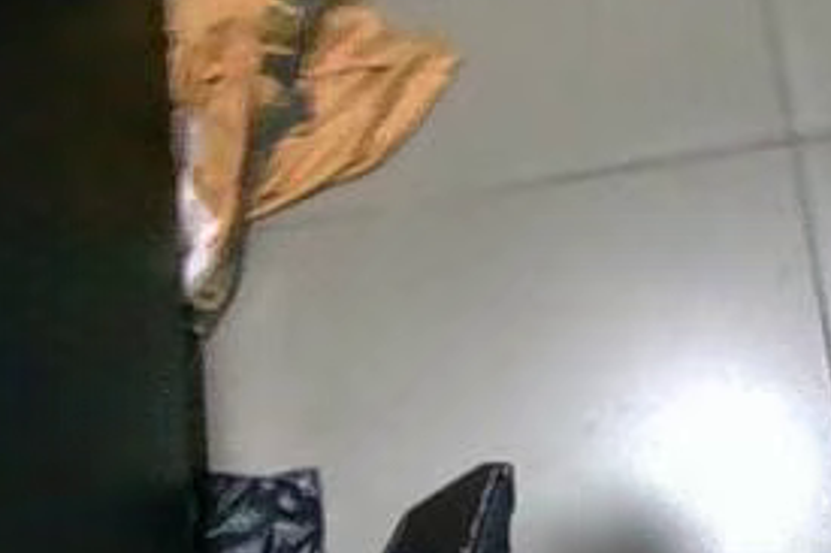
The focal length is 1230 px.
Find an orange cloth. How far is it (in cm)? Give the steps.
Pixel: (261, 149)
Endpoints: (167, 7), (328, 184)
Size in pixels = √((328 − 167)² + (184 − 7)²) = 239 px
Actual size ≈ 13.4 cm
Distance from the camera = focal length × actual size ÷ size in pixels = 1230 × 13.4 ÷ 239 = 69.0 cm
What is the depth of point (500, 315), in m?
0.700
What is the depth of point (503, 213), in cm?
70.8
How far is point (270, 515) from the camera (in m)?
0.690
